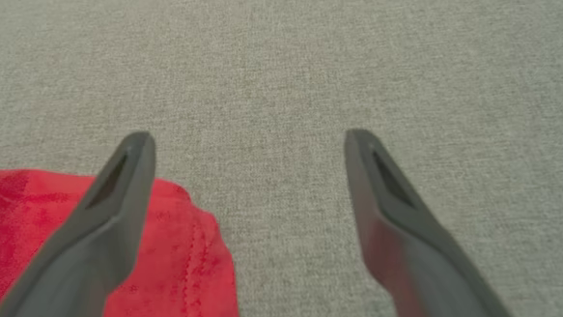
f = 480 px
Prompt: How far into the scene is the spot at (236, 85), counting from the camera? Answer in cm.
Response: about 23.0 centimeters

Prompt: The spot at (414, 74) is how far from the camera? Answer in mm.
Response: about 227 millimeters

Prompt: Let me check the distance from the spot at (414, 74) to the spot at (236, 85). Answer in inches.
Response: about 3.3 inches

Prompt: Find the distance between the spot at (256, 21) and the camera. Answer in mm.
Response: about 264 millimeters

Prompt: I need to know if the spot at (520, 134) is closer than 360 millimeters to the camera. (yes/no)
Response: yes

